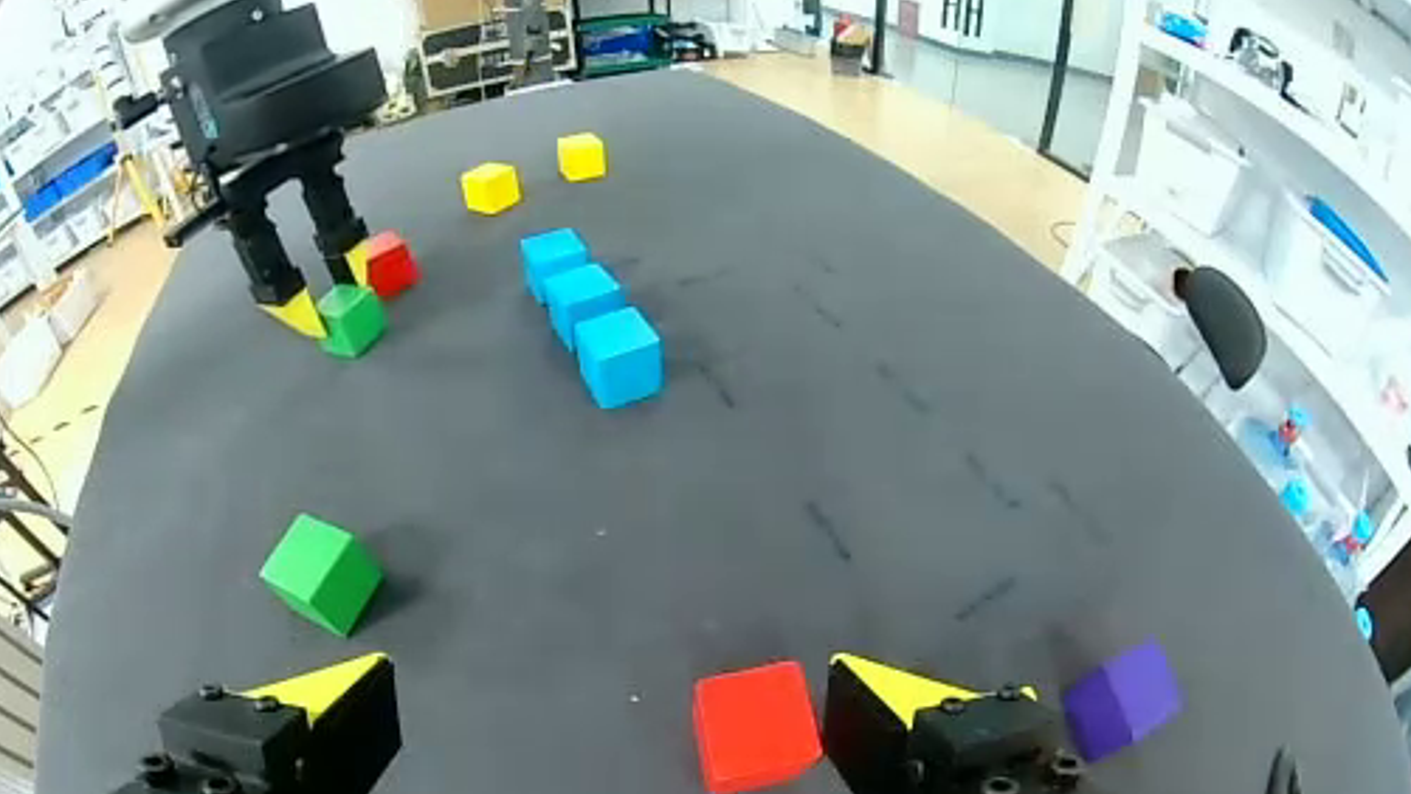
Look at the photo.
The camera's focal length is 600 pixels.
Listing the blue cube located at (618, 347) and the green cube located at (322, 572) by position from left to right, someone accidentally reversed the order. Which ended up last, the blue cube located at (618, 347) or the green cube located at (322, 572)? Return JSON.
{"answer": "the green cube"}
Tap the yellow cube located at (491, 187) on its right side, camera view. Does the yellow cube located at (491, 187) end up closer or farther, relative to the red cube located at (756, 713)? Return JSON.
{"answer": "farther"}
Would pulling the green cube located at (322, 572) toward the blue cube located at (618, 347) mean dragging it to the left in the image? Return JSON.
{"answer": "no"}
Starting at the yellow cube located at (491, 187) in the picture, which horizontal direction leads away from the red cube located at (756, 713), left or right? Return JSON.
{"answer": "left"}
